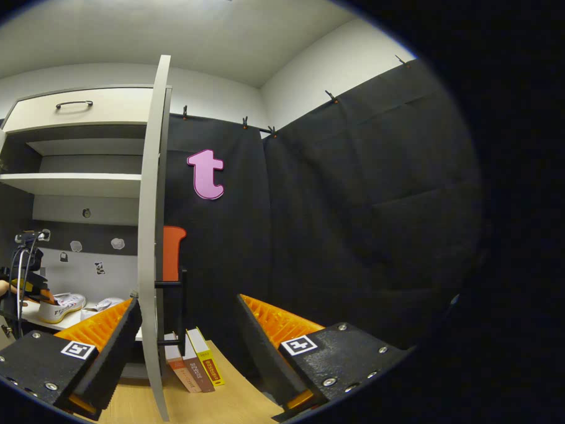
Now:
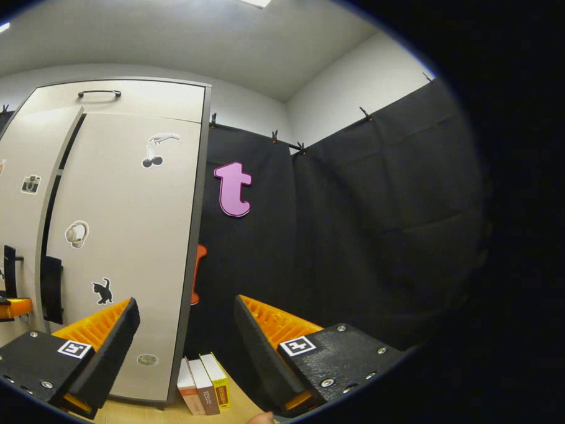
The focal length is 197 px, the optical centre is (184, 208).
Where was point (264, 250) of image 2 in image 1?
[240, 230]
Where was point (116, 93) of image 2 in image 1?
[88, 103]
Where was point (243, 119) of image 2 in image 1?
[215, 108]
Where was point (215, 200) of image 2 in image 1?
[189, 186]
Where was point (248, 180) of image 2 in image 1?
[220, 165]
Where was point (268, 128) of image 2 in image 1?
[240, 114]
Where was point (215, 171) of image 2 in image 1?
[188, 159]
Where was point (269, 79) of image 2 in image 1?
[242, 66]
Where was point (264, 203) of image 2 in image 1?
[237, 186]
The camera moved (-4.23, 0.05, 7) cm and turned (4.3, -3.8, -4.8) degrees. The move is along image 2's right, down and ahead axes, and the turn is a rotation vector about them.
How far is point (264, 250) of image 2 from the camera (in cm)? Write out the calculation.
Match in image 1: (240, 230)
Lens distortion: too large to triangulate
Depth ≈ 77.4 cm
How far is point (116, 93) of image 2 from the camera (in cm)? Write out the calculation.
Match in image 1: (88, 103)
Lens distortion: too large to triangulate
Depth ≈ 36.3 cm
